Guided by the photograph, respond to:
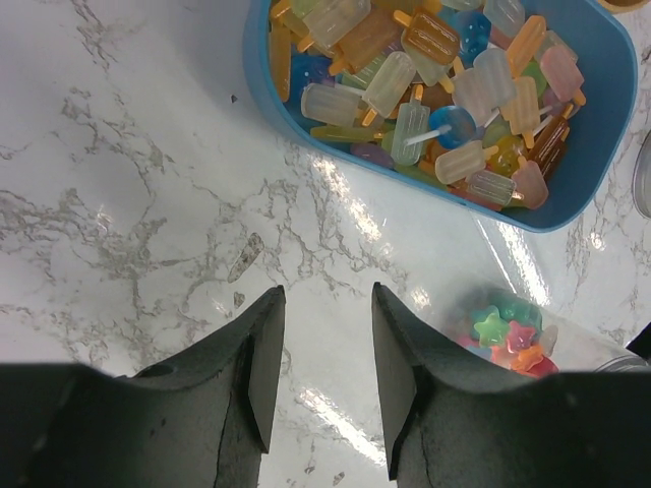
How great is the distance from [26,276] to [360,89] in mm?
156

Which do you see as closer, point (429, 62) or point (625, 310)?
point (429, 62)

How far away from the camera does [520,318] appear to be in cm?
24.6

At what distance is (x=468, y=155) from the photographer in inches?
7.68

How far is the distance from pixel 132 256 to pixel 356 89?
0.12 meters

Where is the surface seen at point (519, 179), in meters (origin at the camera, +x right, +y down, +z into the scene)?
(0.101, -0.035, 0.212)

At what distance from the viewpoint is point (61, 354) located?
17.1 centimetres

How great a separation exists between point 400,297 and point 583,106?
0.476 ft

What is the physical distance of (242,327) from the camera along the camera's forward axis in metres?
0.10

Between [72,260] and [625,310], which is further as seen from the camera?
[625,310]

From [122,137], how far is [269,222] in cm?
7.0

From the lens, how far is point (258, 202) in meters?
0.18

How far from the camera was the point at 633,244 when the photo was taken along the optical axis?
0.31m

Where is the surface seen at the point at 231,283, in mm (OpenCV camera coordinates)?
(-48, 18, 191)

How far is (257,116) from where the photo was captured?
0.569 ft

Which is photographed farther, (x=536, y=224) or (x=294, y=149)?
(x=536, y=224)

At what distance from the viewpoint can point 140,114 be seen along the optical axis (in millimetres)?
156

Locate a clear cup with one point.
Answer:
[584, 351]
